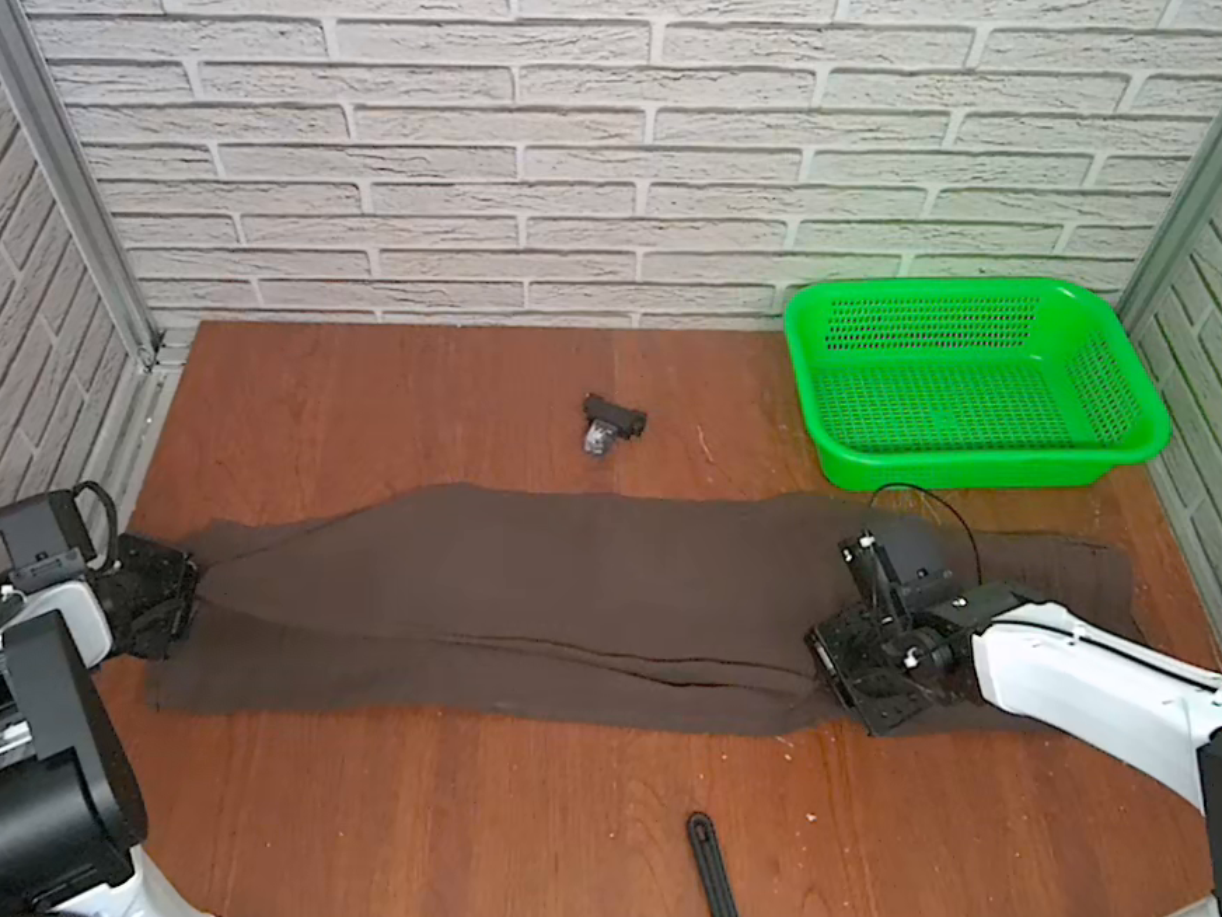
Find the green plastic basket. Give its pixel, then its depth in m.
(1018, 382), 1.219 m
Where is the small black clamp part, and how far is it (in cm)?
(604, 422), 113.9 cm
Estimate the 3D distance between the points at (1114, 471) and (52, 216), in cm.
117.7
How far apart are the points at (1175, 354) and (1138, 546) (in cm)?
25.8
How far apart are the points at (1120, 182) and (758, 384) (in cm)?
45.2
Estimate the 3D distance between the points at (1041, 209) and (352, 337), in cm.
82.2
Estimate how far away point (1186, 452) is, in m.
1.148
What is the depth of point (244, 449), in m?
1.135
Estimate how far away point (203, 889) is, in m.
0.832
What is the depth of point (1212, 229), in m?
1.108
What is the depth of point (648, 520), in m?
1.087
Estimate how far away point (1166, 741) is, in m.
0.526
